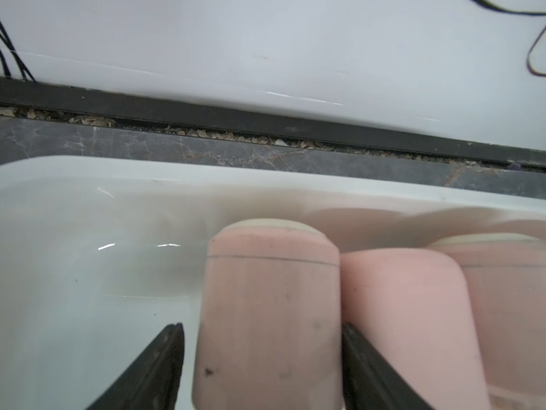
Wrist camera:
Question: From fingertips to the pink sharpener near 268,301, what's the distance?
Answer: 3.1 centimetres away.

